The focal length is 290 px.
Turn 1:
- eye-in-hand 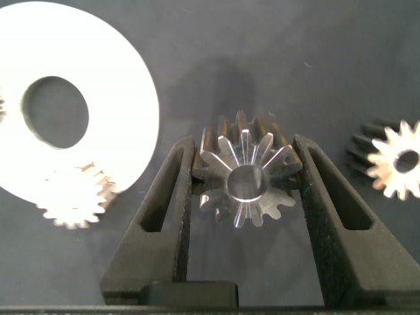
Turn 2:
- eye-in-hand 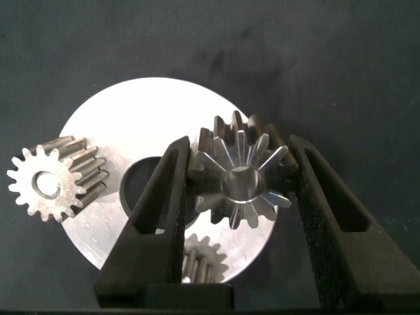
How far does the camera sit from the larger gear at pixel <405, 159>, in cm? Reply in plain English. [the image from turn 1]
Close to 17.9 centimetres.
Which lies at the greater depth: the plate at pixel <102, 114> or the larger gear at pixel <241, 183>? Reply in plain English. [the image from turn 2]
The plate is further.
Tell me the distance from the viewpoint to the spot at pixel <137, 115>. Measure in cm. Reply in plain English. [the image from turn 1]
It's about 19.3 centimetres away.
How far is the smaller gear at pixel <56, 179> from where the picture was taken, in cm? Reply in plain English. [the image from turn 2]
The depth is 14.1 centimetres.
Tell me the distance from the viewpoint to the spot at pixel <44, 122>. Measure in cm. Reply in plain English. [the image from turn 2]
It's roughly 17.4 centimetres from the lens.
